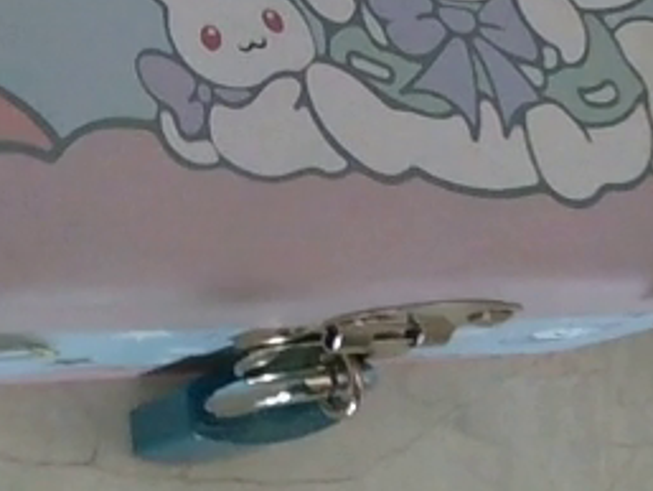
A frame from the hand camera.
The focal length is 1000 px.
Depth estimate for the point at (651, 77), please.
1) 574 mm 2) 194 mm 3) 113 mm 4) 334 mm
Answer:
3
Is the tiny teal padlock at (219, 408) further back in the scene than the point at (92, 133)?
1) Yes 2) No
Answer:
1
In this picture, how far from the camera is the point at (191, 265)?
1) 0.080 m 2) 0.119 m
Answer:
1
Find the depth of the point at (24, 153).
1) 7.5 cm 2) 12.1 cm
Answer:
1
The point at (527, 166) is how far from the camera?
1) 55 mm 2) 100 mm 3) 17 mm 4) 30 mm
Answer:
2
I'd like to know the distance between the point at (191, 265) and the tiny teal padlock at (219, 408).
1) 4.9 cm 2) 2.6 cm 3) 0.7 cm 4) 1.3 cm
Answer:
1
